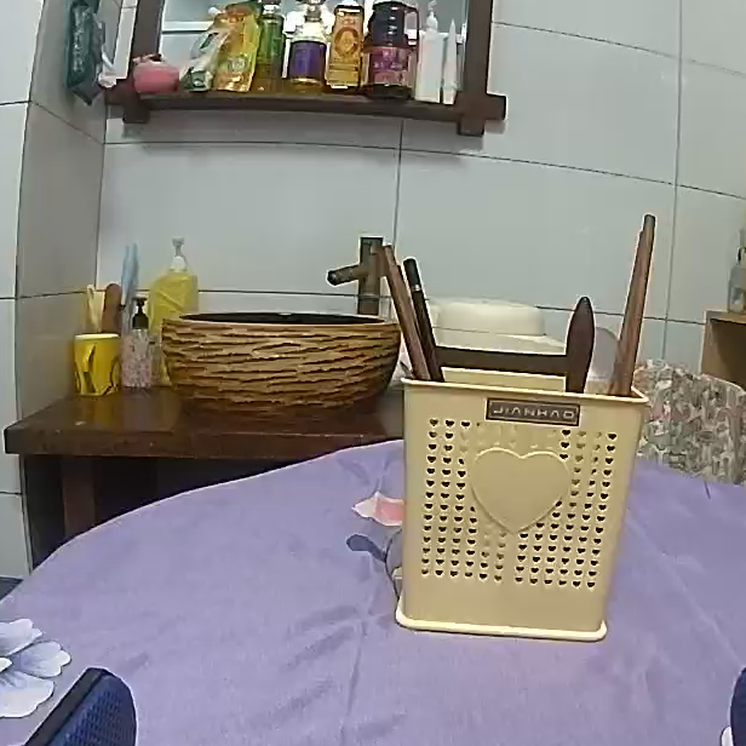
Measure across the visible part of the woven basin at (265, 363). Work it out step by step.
Real size ≈ 14.2 cm
Edge pixels: (280, 313), (280, 413)
Size in pixels = 413 - 313 = 100 px
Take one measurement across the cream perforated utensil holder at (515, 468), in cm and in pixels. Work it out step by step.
Real size ≈ 13.0 cm
Edge pixels: (406, 496), (624, 513)
Size in pixels = sqrt((624 - 406)^2 + (513 - 496)^2) = 219 px
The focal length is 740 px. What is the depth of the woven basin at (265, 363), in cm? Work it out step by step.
Distance = focal length * real size / size in pixels = 740 * 14.2 / 100 = 105.1 cm
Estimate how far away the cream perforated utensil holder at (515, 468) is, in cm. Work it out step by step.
Distance = focal length * real size / size in pixels = 740 * 13.0 / 219 = 43.9 cm
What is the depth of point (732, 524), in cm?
67.6
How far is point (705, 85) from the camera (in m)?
1.425
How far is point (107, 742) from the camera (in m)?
0.098
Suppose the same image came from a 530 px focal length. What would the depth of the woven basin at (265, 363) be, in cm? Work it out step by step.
Distance = focal length * real size / size in pixels = 530 * 14.2 / 100 = 75.3 cm
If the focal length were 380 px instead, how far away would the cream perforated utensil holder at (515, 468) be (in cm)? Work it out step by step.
Distance = focal length * real size / size in pixels = 380 * 13.0 / 219 = 22.6 cm
